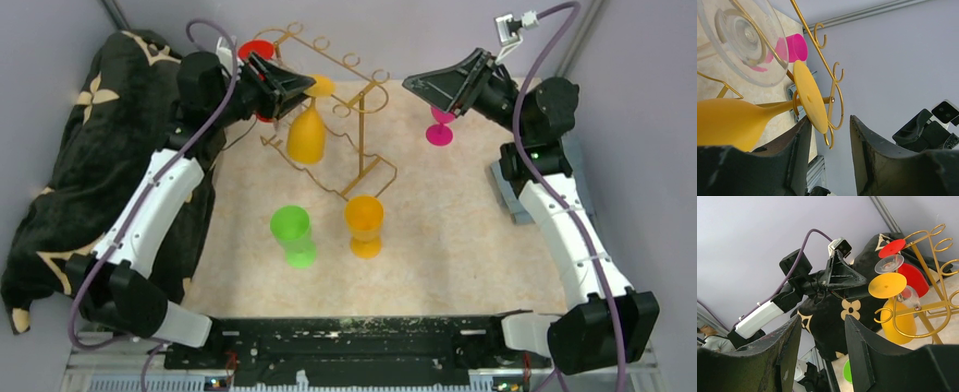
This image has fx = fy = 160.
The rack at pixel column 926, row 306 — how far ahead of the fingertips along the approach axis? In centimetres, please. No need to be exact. 6
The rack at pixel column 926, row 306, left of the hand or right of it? right
